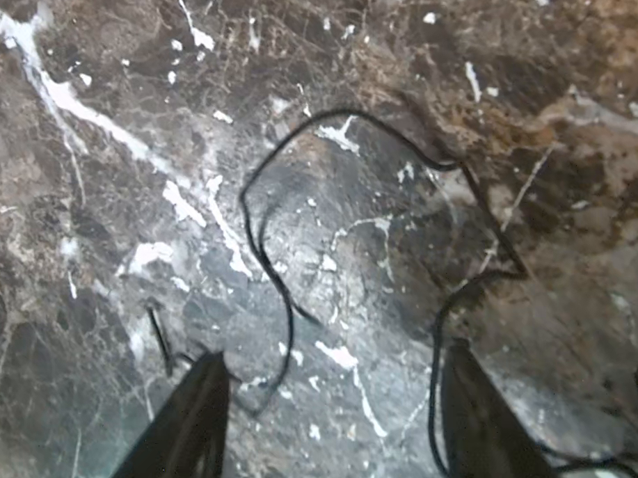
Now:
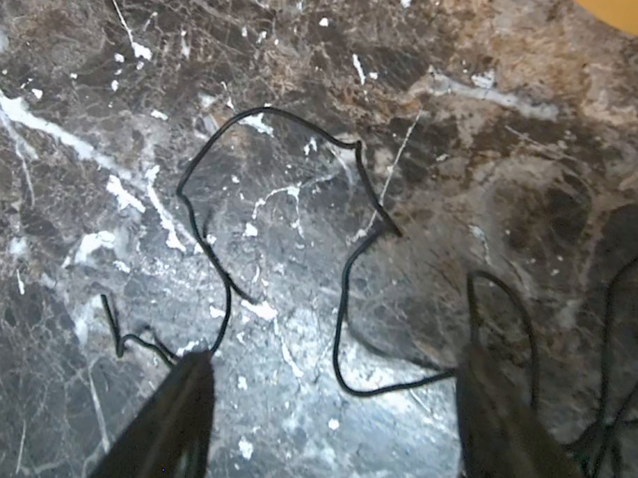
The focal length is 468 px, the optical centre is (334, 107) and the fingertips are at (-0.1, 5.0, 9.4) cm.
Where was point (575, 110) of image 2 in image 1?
out of view
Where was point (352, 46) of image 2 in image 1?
[466, 52]
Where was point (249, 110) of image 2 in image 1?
[326, 114]
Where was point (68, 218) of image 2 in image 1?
[121, 223]
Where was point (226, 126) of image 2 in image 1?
[296, 132]
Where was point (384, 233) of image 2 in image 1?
[495, 288]
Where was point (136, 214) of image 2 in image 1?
[195, 228]
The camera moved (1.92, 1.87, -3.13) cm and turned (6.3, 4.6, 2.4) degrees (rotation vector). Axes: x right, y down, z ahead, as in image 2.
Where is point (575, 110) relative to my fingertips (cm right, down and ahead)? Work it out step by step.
Match in image 1: out of view, so can't triangulate
Estimated depth: about 14.4 cm
Right of the camera = (x - centre x) * depth / focal length = (575 - 334) * 14.4 / 468 = 7.4 cm
Down from the camera = (y - centre y) * depth / focal length = (110 - 107) * 14.4 / 468 = 0.1 cm
From the fingertips = (right, down, depth) - fingertips = (7.4, 0.1, 14.4) - (-0.1, 5.0, 9.4) = (7.5, -4.9, 5.0) cm
If I closed now, would that point be between the fingertips? no
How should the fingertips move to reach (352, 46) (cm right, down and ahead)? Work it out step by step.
Match in image 1: (466, 52)
Lens distortion: small
Without the rotation = (466, 52) rotated by (-6.3, -4.6, -2.4) degrees = (424, 100)
Parallax in x = 424 - 352 = 72 px
Pixels from centre = 424 - 334 = 90 px
Depth = (focal length * move right - pixels from centre * move ahead) / parallax = (468 * 1.92 - 90 * (-3.13)) / 72 = (898.56 - (-281.7)) / 72 = 1180.26 / 72 = 16.4 cm
Right of the camera = (x - centre x) * depth / focal length = (352 - 334) * 16.4 / 468 = 0.6 cm
Down from the camera = (y - centre y) * depth / focal length = (46 - 107) * 16.4 / 468 = -2.1 cm
From the fingertips = (right, down, depth) - fingertips = (0.6, -2.1, 16.4) - (-0.1, 5.0, 9.4) = (0.7, -7.1, 7.0) cm
If I closed now, would that point be between the fingertips? no
